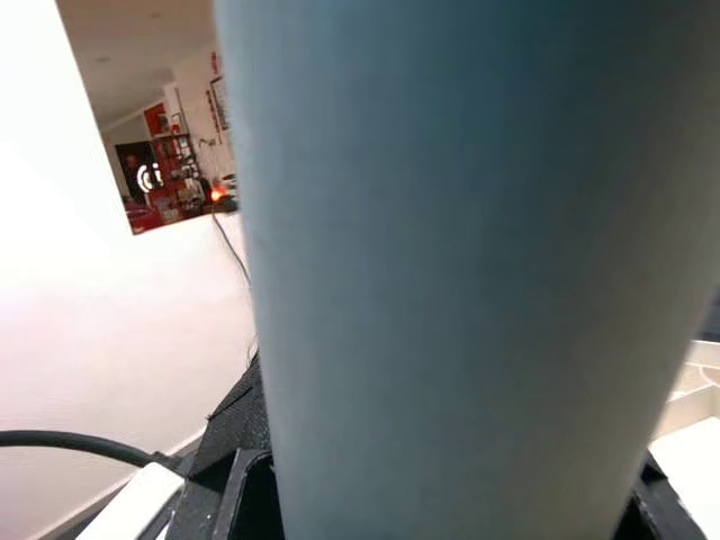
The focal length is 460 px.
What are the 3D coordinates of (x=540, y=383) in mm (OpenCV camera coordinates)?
(19, 12, 49)

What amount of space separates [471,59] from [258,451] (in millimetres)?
56

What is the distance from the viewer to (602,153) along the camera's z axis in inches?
1.66

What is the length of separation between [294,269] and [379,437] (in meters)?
0.022

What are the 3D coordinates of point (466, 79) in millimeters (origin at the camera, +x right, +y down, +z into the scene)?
(10, -17, 41)

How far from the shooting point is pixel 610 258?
0.148 ft

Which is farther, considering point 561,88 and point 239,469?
point 239,469

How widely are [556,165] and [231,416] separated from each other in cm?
5.8

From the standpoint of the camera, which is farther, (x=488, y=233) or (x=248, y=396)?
(x=248, y=396)

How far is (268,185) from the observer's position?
5.0cm

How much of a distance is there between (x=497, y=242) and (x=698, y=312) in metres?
0.027

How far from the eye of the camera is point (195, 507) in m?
0.060

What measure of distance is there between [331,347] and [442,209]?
2.0 cm

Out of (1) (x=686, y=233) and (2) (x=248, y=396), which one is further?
(2) (x=248, y=396)

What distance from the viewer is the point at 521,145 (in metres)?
0.042

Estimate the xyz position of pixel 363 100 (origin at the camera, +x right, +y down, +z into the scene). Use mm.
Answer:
(0, -16, 43)

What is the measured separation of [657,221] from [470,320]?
2.1cm

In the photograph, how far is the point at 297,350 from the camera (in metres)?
0.055

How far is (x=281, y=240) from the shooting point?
51 millimetres

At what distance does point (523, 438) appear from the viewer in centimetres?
5.2

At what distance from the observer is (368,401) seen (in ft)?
0.173
